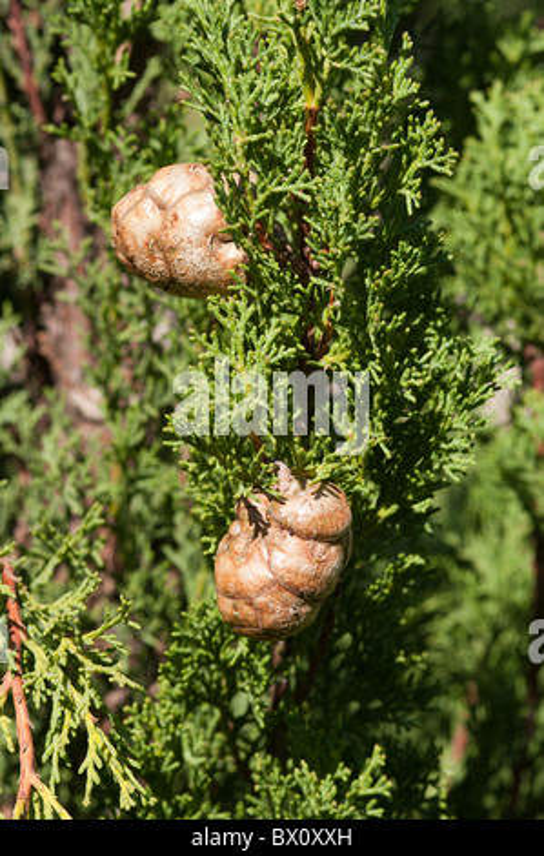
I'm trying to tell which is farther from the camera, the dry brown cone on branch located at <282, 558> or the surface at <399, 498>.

The surface at <399, 498> lies farther out.

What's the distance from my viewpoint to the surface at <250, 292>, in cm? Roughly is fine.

Depth: 26 cm.

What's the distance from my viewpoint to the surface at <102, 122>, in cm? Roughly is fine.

The surface at <102, 122> sits about 34 cm away.

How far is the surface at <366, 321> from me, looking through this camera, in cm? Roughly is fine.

Maybe 27 cm.

